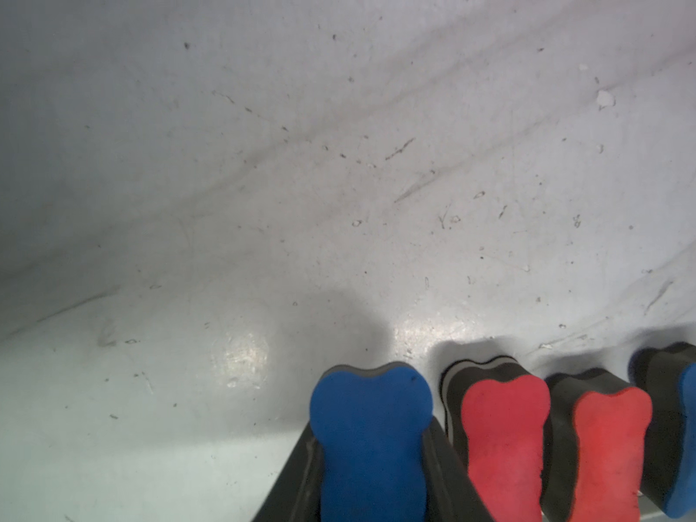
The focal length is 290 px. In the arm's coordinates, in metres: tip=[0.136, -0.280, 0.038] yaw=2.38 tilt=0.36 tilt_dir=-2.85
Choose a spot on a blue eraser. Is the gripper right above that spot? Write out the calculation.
Blue eraser: pixel (369, 433)
Where the gripper would land: (366, 427)
Offset right in the picture ≈ -0.001 m
Offset up in the picture ≈ 0.010 m (as if seen from straight overhead; perspective puts the point's pixel below the landing spot)
Picture right, in the arm's axes = (cos(yaw), sin(yaw)) = (cos(2.38), sin(2.38)) = (-0.724, 0.690)
Picture up, in the arm's axes = (-sin(yaw), cos(yaw)) = (-0.690, -0.724)
Move = offset right × picture right + offset up × picture up = -0.001 × (-0.724, 0.690) + 0.010 × (-0.690, -0.724) = (-0.006, -0.008) m
Target = tip + move = (0.136, -0.280) + (-0.006, -0.008) = (0.130, -0.288) m
Distance to move = √((-0.006)² + (-0.008)²) = 0.010 m
Lined up (within 0.02 m)? 0.010 < 0.02, so yes
